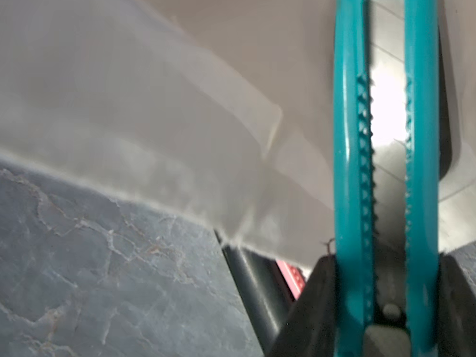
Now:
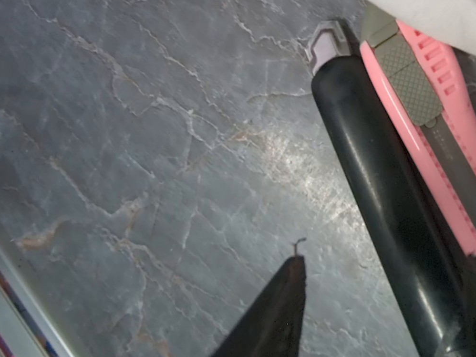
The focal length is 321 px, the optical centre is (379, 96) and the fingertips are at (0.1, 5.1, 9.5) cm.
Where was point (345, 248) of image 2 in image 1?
[235, 328]
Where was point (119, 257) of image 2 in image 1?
out of view
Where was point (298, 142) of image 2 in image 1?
[200, 252]
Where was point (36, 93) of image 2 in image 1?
out of view
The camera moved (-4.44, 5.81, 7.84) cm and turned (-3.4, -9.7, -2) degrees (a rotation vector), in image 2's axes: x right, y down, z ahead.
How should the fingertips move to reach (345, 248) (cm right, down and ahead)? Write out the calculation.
Match in image 1: (235, 328)
Lens distortion: small
With the camera's turn undone = (235, 328) rotated by (3.4, 9.7, 2) degrees = (294, 284)
Shift in x = 294 − 345 = -51 px
Pixels from centre = 294 − 379 = -85 px
Depth = (focal length × move right − pixels from centre × move ahead) / shift = (321 × (-4.44) − (-85) × 7.84) / (-51) = (-1425.24 − (-666.4)) / (-51) = -758.84 / (-51) = 14.9 cm
Right of the camera ≈ -1.6 cm
Down from the camera ≈ 6.6 cm
From the fingertips = (right, down, depth) − fingertips = (-1.6, 6.6, 14.9) − (0.1, 5.1, 9.5) = (-1.7, 1.5, 5.4) cm
Between the fingers? no
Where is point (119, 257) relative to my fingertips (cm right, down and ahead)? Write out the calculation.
Match in image 1: out of view, so can't triangulate
Estimated depth ≈ 18.1 cm
Right of the camera ≈ -14.7 cm
Down from the camera ≈ 8.5 cm
From the fingertips = (right, down, depth) − fingertips = (-14.7, 8.5, 18.1) − (0.1, 5.1, 9.5) = (-14.8, 3.4, 8.6) cm
Between the fingers? no
